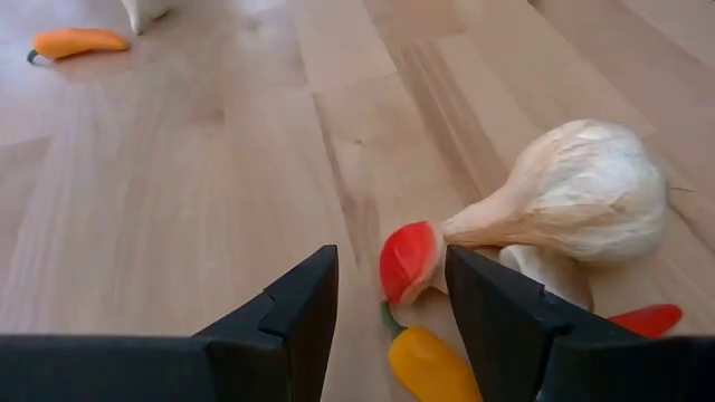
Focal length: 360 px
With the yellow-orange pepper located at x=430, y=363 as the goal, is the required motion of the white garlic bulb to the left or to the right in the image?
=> left
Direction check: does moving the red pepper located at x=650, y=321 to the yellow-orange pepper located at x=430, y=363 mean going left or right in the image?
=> left
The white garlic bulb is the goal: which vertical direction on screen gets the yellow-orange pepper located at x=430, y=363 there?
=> up
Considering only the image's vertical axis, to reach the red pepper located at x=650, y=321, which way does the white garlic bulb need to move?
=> down
